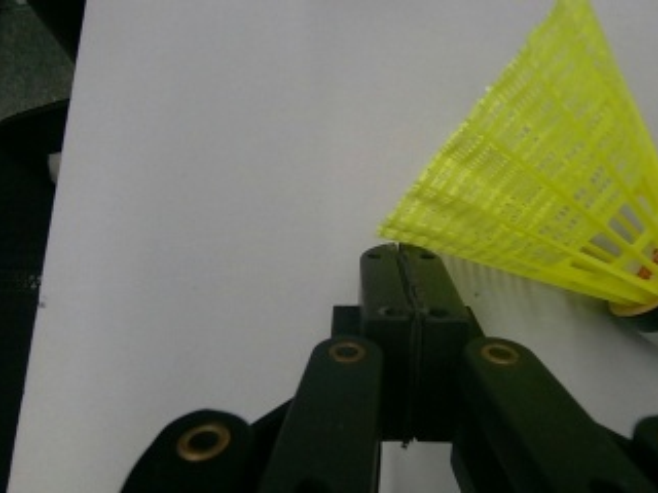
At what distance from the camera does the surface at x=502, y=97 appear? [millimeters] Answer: Around 74 millimeters.
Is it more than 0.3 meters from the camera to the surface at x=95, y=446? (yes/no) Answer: No.
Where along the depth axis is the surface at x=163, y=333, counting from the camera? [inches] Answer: Around 5.2 inches.
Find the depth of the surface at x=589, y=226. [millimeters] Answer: Around 84 millimeters.
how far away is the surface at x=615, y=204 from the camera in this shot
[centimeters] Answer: Around 8.2 centimeters.
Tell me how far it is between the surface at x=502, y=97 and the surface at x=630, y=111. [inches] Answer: Around 1.0 inches.
